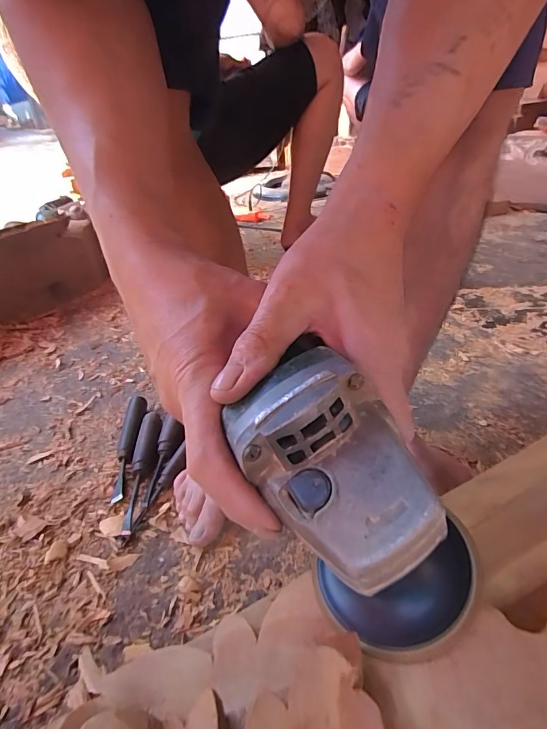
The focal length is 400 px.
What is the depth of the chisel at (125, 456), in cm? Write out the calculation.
Edge pixels: (140, 396), (110, 504)
Actual span ≈ 16.2 cm
Apparent span = sqrt((140 - 110)^2 + (504 - 396)^2) = 112 px
Depth = focal length * actual span / apparent span = 400 * 16.2 / 112 = 57.9 cm
